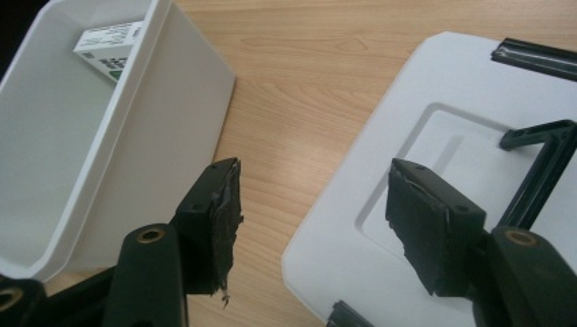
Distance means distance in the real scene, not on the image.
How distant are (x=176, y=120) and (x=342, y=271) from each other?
179 millimetres

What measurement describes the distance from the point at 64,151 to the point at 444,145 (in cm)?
37.7

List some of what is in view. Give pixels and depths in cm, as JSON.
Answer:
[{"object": "black latch", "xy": [538, 57], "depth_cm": 19.8}, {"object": "bin", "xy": [102, 136], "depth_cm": 18.8}, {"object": "black handle bar", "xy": [543, 157], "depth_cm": 14.9}, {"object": "lid", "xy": [408, 116], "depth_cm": 22.0}]

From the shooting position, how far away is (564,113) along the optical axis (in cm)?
18.4

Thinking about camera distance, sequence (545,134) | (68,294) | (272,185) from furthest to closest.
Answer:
1. (272,185)
2. (545,134)
3. (68,294)

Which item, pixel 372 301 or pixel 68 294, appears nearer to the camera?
pixel 68 294

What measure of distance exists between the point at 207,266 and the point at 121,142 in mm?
167

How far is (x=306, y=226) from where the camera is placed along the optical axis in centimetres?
22.0

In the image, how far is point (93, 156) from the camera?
18.5cm

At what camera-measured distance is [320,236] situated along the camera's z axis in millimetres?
214

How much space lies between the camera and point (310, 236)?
21.6 centimetres

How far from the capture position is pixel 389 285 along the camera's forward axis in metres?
0.187

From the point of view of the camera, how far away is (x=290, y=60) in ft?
1.041

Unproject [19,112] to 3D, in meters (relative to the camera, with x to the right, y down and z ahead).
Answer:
(-0.265, -0.050, 0.290)

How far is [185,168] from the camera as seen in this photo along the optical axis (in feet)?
0.885

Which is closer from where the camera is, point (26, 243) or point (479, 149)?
point (479, 149)

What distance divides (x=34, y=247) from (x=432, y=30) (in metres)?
0.421

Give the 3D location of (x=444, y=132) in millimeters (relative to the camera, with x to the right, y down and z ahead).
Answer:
(112, -22, 211)
